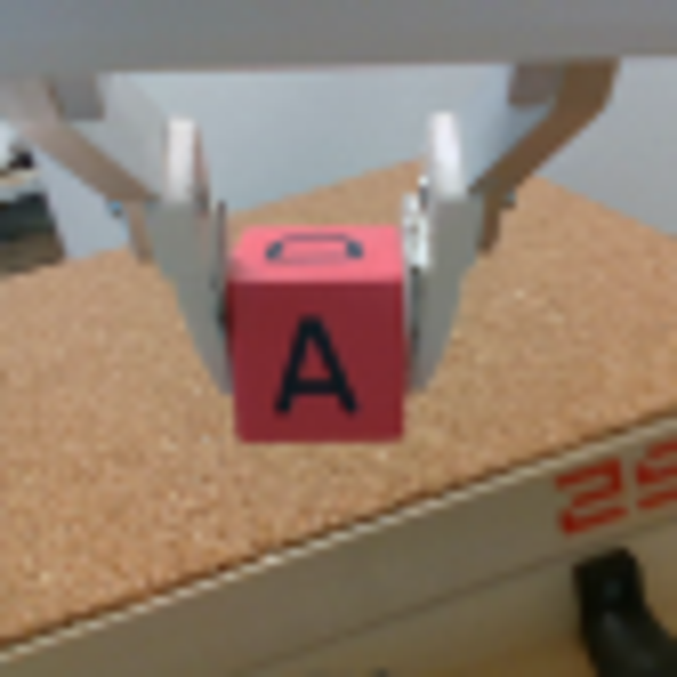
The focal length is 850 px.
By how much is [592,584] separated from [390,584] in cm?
7.8

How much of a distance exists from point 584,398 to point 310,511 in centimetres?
10.8

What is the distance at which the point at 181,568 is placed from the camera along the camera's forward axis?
26.7 centimetres

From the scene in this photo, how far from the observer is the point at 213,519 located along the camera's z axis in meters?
0.28

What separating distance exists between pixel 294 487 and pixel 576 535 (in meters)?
0.10

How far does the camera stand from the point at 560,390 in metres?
0.31

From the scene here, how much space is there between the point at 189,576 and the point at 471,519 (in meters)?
0.09

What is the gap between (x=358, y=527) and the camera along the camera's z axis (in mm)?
273

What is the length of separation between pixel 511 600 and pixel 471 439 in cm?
6.2

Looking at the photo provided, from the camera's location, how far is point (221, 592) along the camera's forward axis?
26.4cm

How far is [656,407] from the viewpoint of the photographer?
29.7 cm

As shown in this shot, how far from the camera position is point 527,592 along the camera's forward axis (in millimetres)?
307

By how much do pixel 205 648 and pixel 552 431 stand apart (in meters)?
0.14

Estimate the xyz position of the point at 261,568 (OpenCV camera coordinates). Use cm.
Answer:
(-2.7, 7.2, 26.6)

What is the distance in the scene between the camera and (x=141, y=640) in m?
0.26

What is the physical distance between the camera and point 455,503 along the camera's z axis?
0.915ft

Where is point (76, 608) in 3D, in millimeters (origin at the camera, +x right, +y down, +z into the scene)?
(-81, 81, 258)

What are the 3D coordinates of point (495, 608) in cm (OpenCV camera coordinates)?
(5.3, 9.6, 30.4)
